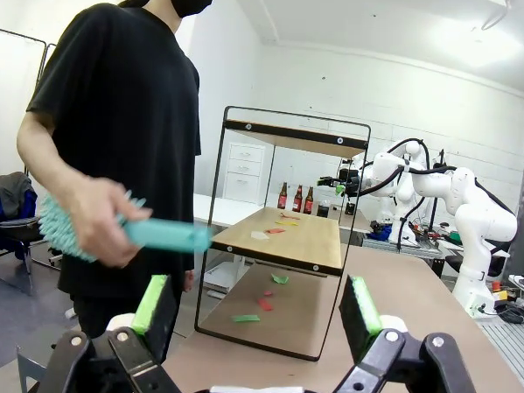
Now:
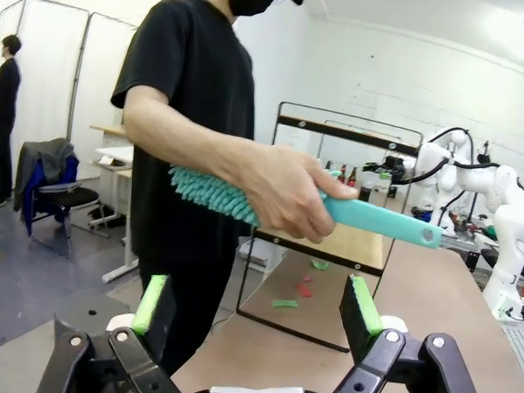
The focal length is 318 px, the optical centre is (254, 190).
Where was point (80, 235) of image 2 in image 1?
[40, 272]
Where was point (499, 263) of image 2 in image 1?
[466, 261]
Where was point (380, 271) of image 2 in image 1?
[340, 271]
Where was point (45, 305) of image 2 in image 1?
[10, 343]
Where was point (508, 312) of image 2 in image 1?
[481, 309]
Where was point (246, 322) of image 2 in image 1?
[207, 339]
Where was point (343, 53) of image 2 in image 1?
[294, 77]
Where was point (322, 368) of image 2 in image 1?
[291, 378]
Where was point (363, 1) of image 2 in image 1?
[312, 23]
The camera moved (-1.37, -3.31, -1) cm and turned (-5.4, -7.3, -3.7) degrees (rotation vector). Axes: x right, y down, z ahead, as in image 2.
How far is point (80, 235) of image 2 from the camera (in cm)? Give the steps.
Match in image 1: (40, 272)
Lens distortion: too large to triangulate
Depth by eye ≈ 226.0 cm
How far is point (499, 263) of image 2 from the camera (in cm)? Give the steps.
Match in image 1: (466, 261)
Lens distortion: too large to triangulate
Depth by eye ≈ 88.0 cm
